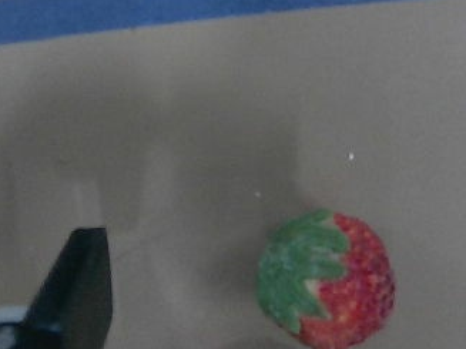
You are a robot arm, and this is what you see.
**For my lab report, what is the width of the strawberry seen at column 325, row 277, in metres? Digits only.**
0.031

